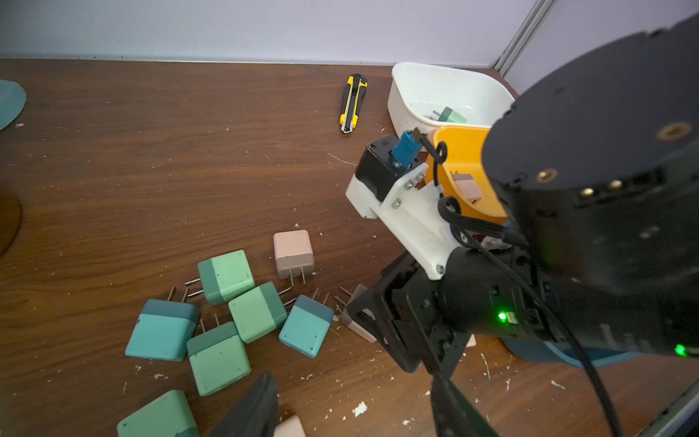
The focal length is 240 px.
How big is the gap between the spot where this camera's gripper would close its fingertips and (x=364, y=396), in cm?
17.9

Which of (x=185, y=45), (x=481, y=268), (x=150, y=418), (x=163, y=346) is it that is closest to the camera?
(x=481, y=268)

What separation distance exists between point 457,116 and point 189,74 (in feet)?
1.541

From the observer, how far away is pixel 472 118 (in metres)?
0.533

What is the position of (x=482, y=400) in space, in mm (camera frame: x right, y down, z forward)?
(145, 165, 266)

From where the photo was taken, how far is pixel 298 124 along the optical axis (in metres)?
0.411

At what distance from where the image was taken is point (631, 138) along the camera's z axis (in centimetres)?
6.1

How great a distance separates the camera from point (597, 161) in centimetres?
6.4

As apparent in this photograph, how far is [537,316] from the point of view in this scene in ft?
0.390

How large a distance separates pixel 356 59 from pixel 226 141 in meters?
0.376

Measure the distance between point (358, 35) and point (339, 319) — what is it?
55.1 cm

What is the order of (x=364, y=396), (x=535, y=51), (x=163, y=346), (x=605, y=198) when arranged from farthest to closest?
(x=535, y=51) → (x=364, y=396) → (x=163, y=346) → (x=605, y=198)

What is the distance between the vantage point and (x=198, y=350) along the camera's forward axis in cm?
20.9

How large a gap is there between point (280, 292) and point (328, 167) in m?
0.198

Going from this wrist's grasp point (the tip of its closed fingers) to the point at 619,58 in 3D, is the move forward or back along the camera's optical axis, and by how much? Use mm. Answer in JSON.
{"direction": "back", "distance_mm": 21}

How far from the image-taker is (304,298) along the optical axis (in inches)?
9.89

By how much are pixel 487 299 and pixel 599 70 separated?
101 mm

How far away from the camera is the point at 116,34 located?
1.298 feet

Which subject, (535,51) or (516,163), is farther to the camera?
(535,51)

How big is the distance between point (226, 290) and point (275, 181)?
6.32 inches

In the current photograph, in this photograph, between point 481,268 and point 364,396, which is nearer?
point 481,268

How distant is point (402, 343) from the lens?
166 mm

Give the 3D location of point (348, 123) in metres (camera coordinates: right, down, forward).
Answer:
(-0.001, -0.185, 0.427)

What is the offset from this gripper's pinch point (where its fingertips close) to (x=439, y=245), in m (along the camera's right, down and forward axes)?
(0.058, -0.045, 0.062)

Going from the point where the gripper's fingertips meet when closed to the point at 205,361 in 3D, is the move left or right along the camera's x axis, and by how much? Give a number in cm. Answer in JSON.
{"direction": "left", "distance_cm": 12.2}

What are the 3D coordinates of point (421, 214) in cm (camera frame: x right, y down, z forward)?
(4.7, -1.4, 15.9)

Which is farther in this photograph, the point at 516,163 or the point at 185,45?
the point at 185,45
